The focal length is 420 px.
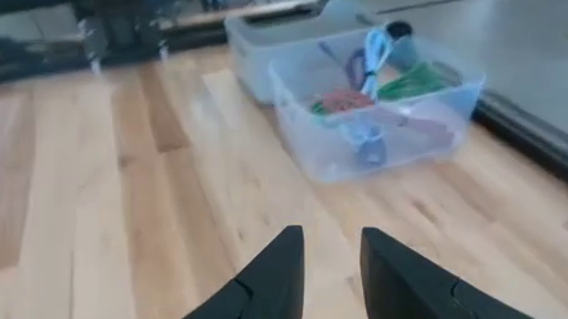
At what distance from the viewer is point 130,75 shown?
64.1 centimetres

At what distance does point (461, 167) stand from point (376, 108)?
0.121 meters

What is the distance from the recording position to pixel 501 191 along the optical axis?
392mm

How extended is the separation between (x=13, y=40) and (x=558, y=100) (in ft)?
8.284

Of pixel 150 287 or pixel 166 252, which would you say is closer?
pixel 150 287

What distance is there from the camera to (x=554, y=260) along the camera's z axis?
0.323 meters

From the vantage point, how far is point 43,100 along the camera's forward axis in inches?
23.10

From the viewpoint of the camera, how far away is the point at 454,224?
0.360m

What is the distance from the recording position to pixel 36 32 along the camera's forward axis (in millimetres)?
816

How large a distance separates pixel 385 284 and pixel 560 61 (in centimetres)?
318.8

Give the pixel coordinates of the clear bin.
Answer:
[376, 100]

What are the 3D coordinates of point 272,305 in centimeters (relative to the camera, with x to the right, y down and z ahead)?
(-0.2, 2.3, 6.4)

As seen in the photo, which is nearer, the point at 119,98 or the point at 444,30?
the point at 119,98

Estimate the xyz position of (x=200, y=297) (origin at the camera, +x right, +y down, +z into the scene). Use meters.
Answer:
(-0.063, 0.105, 0.314)

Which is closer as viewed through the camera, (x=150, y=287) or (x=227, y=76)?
(x=150, y=287)

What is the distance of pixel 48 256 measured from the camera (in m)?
0.353

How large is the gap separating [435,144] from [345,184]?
10.5 cm

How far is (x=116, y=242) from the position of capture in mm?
363
